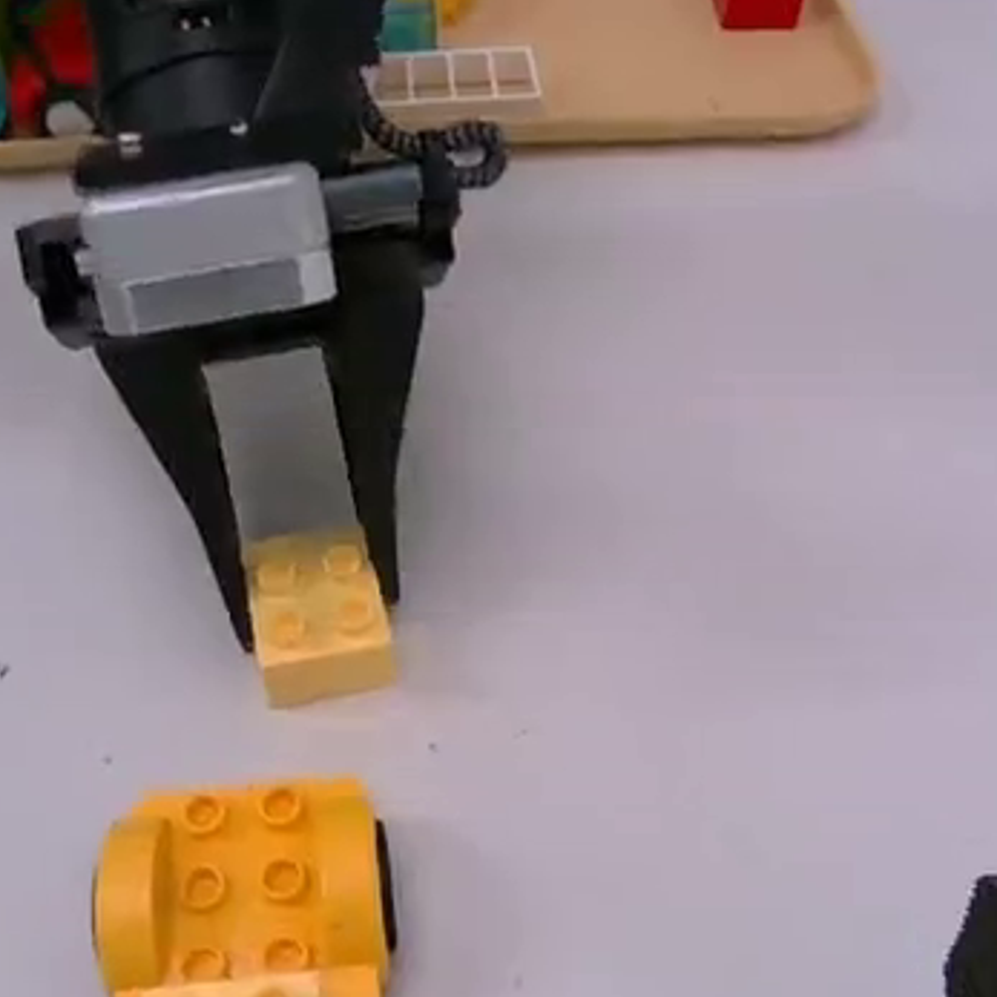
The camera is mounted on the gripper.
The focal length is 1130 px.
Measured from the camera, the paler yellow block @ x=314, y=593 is 27.9 cm away.
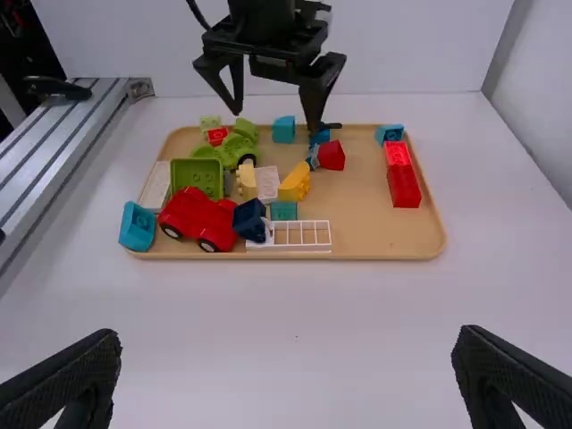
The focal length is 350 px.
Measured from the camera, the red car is 39.7 cm away.
